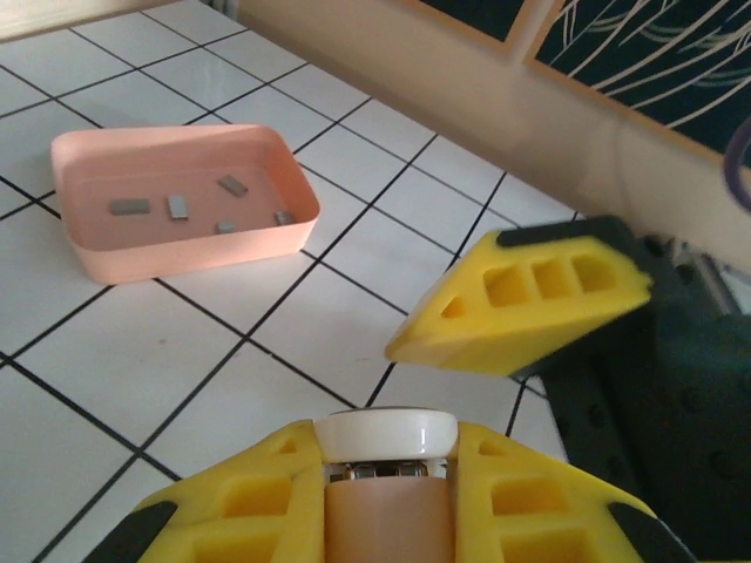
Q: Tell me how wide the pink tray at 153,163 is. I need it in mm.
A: Approximately 186 mm.
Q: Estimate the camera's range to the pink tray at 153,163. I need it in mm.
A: Somewhere near 399 mm.
